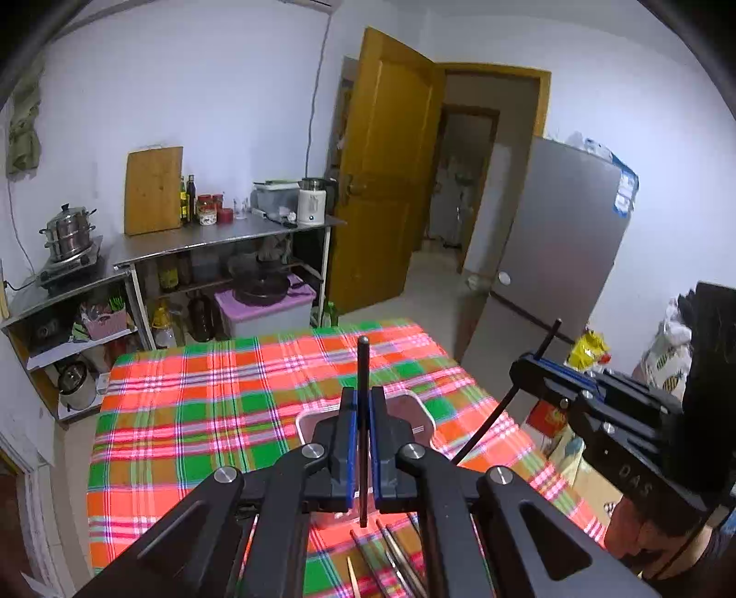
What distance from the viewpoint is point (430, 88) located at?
1413 millimetres

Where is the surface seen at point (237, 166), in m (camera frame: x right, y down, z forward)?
(-0.718, -0.875, 1.307)

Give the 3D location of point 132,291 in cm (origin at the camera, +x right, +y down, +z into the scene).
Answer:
(-95.5, -12.4, 86.7)

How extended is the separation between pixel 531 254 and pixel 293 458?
1.255 metres

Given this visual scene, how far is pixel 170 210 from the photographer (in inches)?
43.99

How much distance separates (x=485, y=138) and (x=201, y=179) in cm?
311.3

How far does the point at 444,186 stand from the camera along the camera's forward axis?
11.312 ft

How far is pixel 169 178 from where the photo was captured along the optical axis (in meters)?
1.035

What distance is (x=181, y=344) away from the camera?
138.2cm

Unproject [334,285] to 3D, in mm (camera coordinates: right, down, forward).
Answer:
(-194, -230, 1787)

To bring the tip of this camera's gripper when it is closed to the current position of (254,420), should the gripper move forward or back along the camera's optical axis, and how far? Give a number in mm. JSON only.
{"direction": "forward", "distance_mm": 274}

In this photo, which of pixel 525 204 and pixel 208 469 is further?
pixel 525 204

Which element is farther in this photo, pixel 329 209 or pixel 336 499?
pixel 329 209

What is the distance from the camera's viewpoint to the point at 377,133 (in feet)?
4.630

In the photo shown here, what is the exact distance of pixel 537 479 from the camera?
0.366 meters

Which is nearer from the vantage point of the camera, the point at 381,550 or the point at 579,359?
the point at 381,550

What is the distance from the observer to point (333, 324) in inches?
69.90

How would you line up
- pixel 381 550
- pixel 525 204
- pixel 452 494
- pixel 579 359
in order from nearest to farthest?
pixel 452 494
pixel 381 550
pixel 525 204
pixel 579 359

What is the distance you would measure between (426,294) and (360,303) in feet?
2.487

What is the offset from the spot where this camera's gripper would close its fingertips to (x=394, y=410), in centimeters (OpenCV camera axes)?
(3.8, 7.8, 21.5)

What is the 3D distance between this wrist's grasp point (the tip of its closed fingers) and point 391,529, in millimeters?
300

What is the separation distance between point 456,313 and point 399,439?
237.4 cm

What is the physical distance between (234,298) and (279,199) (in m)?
0.595

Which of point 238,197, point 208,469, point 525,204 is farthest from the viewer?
point 238,197

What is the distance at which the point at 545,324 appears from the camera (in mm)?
1065

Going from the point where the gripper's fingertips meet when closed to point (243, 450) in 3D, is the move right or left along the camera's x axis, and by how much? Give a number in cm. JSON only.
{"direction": "left", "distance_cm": 18.0}

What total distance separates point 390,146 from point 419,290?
1.390 m
